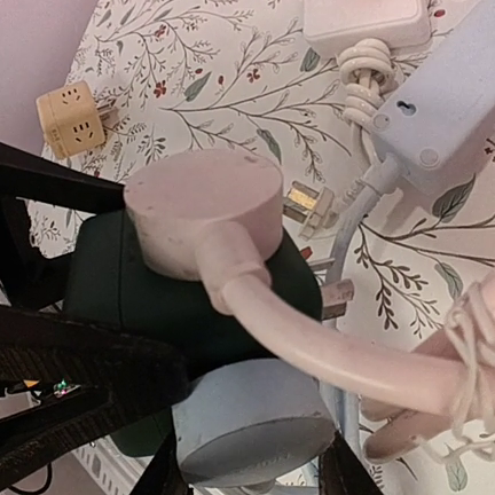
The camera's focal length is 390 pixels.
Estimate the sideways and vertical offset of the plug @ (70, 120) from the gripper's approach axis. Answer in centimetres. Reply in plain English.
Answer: The sideways and vertical offset from the gripper's axis to the plug @ (70, 120) is 17.3 cm to the left and 5.5 cm up.
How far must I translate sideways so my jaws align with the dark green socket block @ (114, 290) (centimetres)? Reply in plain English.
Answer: The off-center distance of the dark green socket block @ (114, 290) from the gripper centerline is 3.0 cm to the left.
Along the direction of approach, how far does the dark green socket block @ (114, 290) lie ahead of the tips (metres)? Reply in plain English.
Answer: The approach depth from the fingertips to the dark green socket block @ (114, 290) is about 0.006 m.
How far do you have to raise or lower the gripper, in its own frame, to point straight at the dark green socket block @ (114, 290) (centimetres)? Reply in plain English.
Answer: The gripper's vertical error to the dark green socket block @ (114, 290), expressed in its own frame, is 4.5 cm up.
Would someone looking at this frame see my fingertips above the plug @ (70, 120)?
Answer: No.
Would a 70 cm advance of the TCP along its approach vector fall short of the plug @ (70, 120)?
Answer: no
